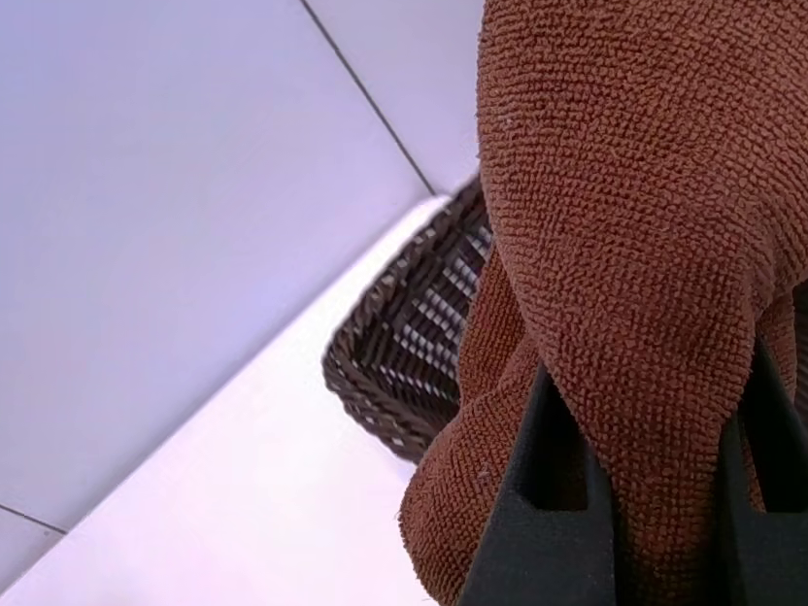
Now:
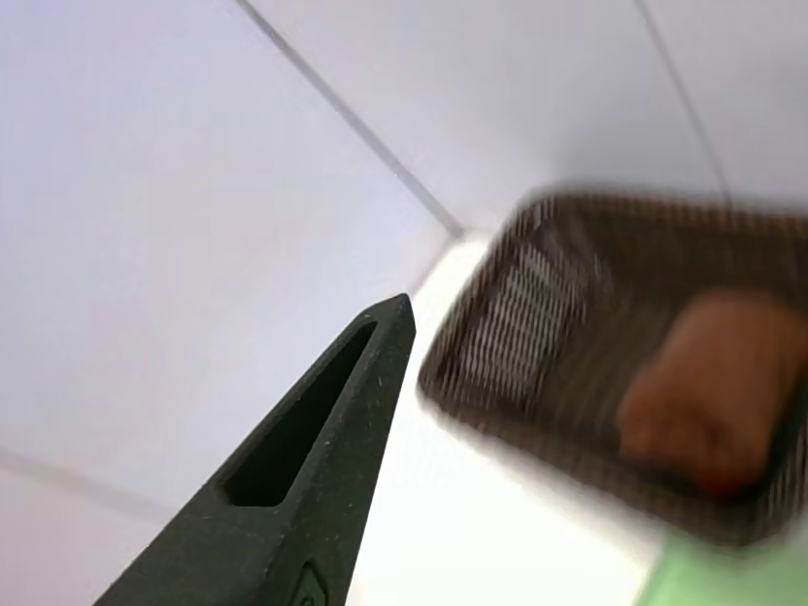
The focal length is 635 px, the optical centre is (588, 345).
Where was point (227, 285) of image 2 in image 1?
[116, 207]
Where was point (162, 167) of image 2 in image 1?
[38, 26]
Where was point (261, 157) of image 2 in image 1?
[190, 50]
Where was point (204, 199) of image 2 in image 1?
[98, 86]
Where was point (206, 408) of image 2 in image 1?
[60, 364]
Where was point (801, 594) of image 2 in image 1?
out of view
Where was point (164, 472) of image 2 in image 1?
out of view
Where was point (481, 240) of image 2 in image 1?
hidden
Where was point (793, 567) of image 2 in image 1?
out of view
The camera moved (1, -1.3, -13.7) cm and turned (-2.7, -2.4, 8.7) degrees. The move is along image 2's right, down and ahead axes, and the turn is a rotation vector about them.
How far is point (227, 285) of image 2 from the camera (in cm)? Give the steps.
In image 1: (116, 207)
Lens distortion: small
Corrected for the turn = (116, 207) rotated by (2.7, 2.4, -8.7) degrees = (135, 250)
Shift in x = 135 - 227 = -92 px
Pixels from centre = 135 - 588 = -453 px
Depth = (focal length * move right - pixels from centre * move ahead) / shift = (635 * 1 - (-453) * (-13.7)) / (-92) = (635 - 6206.1) / (-92) = -5571.1 / (-92) = 60.6 cm
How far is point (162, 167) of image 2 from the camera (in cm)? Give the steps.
In image 1: (38, 26)
Lens distortion: small
Corrected for the turn = (38, 26) rotated by (2.7, 2.4, -8.7) degrees = (29, 85)
Shift in x = 29 - 162 = -133 px
Pixels from centre = 29 - 588 = -559 px
Depth = (focal length * move right - pixels from centre * move ahead) / shift = (635 * 1 - (-559) * (-13.7)) / (-133) = (635 - 7658.3) / (-133) = -7023.3 / (-133) = 52.8 cm
